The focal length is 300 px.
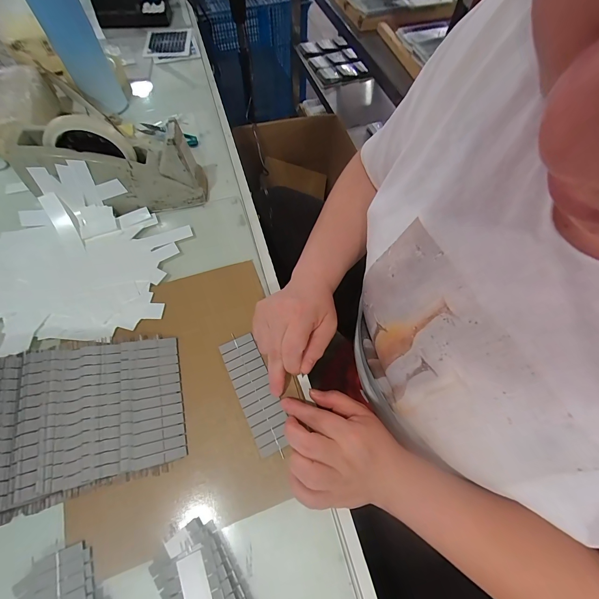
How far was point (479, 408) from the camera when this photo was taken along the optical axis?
9.02 inches

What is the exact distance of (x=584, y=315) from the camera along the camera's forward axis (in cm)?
17.4

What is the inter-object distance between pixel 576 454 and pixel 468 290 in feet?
0.39

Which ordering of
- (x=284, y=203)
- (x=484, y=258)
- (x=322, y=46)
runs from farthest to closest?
(x=322, y=46) → (x=284, y=203) → (x=484, y=258)

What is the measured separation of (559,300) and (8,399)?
434 millimetres

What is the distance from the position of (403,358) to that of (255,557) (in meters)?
0.25

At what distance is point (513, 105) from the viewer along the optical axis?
19.9 cm

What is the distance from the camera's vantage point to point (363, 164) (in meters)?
0.39

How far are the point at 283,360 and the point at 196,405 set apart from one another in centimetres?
10.7

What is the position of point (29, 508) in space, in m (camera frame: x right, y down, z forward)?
(-0.220, 0.171, 0.248)

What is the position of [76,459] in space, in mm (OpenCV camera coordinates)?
(-197, 141, 269)

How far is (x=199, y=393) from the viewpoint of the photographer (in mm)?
327

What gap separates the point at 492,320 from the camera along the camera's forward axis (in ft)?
0.72

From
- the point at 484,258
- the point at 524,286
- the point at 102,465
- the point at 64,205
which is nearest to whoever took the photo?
the point at 524,286

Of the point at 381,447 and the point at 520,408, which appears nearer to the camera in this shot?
the point at 520,408

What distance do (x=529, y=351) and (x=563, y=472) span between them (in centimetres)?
8.0

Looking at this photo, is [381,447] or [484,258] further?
[381,447]

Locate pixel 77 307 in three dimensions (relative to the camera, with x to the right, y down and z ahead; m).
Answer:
(-0.267, 0.010, 0.366)

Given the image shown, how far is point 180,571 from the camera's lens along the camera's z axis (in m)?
0.25

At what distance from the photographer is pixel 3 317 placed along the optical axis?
0.36 metres

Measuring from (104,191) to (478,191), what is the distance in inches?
17.22

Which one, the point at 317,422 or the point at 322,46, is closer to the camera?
the point at 317,422

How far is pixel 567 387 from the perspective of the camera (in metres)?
0.18
